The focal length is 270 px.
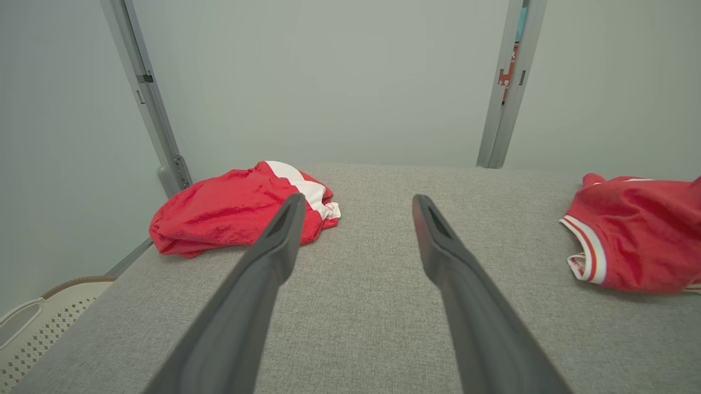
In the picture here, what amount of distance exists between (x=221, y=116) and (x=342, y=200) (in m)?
0.625

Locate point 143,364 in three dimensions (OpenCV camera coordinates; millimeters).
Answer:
(-159, 136, 197)

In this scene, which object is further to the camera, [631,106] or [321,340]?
[631,106]

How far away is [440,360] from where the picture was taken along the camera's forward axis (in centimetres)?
19.3

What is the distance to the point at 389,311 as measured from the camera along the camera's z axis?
0.227 metres

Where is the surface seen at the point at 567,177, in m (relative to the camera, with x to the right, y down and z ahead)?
(0.358, -0.019, 0.430)

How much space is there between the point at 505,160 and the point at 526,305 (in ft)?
2.063

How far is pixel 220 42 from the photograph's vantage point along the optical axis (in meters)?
0.708

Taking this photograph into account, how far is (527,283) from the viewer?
24.2 cm

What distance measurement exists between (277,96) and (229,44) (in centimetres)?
17.9

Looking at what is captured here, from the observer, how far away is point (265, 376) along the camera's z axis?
0.624 ft

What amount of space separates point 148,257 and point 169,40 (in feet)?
2.276

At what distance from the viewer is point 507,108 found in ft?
2.247

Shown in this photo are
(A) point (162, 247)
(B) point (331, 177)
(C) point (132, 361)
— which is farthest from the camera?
(B) point (331, 177)

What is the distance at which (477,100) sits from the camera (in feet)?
2.247

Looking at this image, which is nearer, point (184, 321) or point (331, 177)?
point (184, 321)

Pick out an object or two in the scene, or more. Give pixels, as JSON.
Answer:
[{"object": "pale perforated basket", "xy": [33, 323]}]

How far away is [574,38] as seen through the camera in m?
0.588
